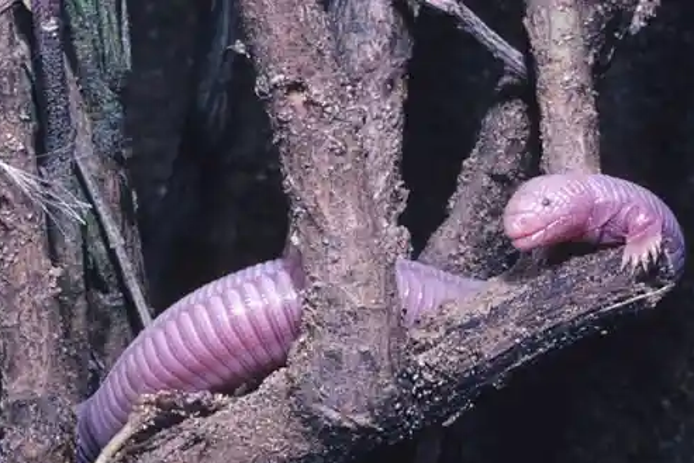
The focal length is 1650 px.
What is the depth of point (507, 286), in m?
0.113
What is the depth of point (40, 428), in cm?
11.4
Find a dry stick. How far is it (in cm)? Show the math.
Position in the image: (116, 244)
Opposite edges: (78, 158), (149, 322)
Apparent size = sqrt((149 - 78)**2 + (322 - 158)**2) = 179 px
Real size ~ 1.4 cm
Depth = focal length * real size / apparent size = 1650 * 1.4 / 179 = 12.9 cm
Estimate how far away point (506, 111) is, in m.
0.124
